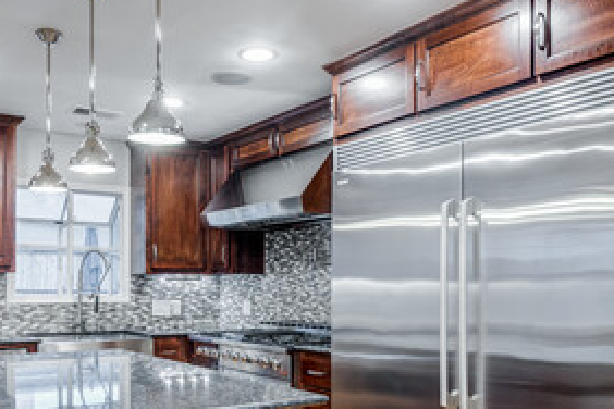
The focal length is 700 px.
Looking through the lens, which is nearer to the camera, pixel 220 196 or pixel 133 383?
pixel 133 383

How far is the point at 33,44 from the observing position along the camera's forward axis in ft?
11.0

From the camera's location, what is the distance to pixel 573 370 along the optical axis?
244 cm

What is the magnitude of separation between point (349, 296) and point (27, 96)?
7.84 feet

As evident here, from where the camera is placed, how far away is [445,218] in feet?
9.65

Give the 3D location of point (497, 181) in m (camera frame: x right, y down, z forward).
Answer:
(0.72, -0.08, 2.78)

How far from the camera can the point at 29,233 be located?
5.07m

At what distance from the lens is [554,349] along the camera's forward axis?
2.51 m

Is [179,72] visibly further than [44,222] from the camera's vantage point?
No

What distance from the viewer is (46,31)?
3174mm

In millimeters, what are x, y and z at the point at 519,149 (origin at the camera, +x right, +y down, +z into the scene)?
(775, -193, 2720)

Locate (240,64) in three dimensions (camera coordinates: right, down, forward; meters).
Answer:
(-0.36, -0.72, 3.72)

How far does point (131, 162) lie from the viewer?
18.0 feet

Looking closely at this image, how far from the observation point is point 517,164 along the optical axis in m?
2.72

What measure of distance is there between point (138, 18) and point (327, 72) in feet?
3.64

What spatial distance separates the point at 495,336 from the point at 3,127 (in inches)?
140

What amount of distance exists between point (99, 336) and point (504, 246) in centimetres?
319

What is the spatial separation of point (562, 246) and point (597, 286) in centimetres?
19

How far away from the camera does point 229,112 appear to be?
4.70 meters

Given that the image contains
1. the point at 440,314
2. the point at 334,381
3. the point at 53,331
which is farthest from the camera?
the point at 53,331

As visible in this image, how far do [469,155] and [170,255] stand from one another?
9.69ft

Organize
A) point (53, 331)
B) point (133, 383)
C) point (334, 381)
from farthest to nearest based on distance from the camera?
point (53, 331) → point (334, 381) → point (133, 383)

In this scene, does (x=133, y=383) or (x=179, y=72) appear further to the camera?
(x=179, y=72)
